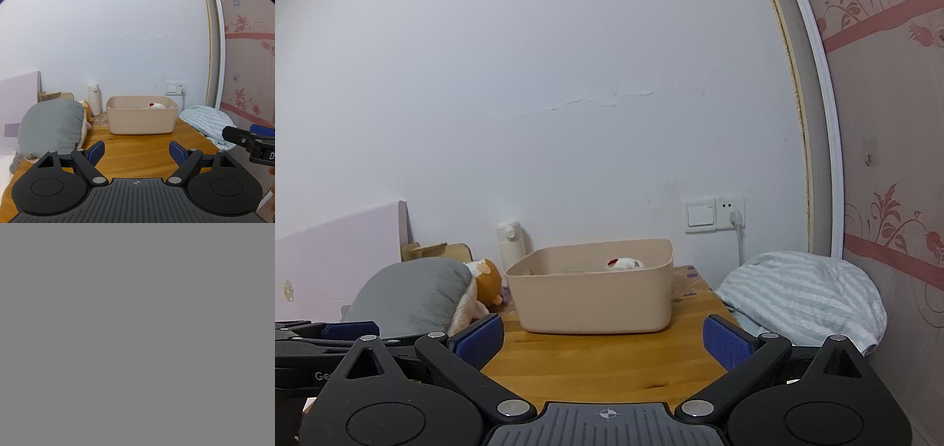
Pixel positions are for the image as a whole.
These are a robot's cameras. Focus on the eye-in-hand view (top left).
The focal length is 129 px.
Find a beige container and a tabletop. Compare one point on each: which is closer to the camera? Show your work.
Beige container: at (141, 118), depth: about 48.0 cm
Tabletop: at (137, 154), depth: about 40.5 cm
Comparison: 40.5 < 48.0
Answer: tabletop
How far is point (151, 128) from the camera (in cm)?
50.4
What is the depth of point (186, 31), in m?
0.71
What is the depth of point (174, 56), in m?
0.77
